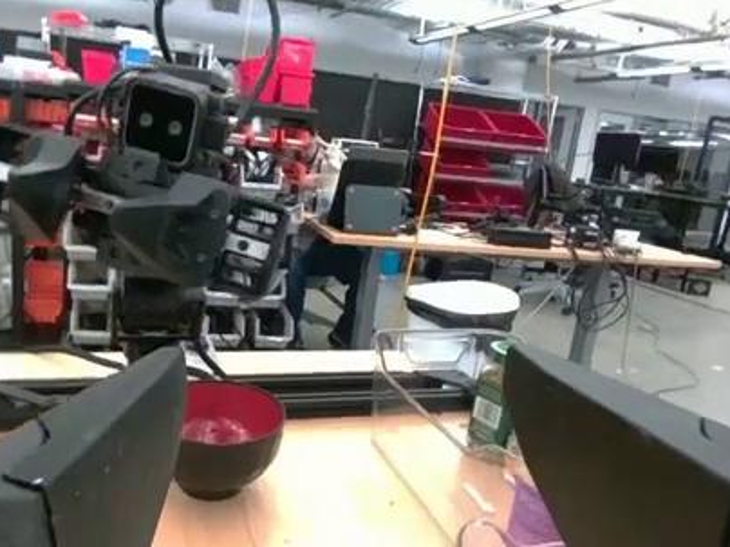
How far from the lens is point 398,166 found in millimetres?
2297

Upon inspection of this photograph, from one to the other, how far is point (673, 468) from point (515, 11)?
18.760ft

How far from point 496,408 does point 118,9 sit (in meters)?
4.890

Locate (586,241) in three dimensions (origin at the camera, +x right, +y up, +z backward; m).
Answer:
(0.952, 0.144, -2.700)

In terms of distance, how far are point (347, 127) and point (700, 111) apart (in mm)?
3146

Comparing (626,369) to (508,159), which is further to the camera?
(508,159)

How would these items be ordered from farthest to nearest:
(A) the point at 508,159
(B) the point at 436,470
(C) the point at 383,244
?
(A) the point at 508,159, (C) the point at 383,244, (B) the point at 436,470

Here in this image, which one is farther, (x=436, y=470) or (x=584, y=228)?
(x=584, y=228)

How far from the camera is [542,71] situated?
5.378 metres

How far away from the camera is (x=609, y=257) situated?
8.455 feet

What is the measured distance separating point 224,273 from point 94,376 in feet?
1.136

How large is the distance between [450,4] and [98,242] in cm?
540.0

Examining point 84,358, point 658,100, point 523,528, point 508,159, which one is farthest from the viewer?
point 658,100

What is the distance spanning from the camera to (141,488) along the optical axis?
8.1 cm

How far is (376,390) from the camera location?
0.569m

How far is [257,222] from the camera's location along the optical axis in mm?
333

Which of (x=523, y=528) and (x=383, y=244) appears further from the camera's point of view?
(x=383, y=244)

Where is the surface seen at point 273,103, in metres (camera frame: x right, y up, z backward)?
(-0.346, 0.636, -2.155)

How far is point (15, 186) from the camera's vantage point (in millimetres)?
238

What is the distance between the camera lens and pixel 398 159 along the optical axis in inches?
90.08

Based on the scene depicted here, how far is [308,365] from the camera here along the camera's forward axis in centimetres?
73.0

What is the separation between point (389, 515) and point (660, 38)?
5856 millimetres

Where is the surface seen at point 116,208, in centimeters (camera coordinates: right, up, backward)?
(-10.8, 2.8, -24.2)
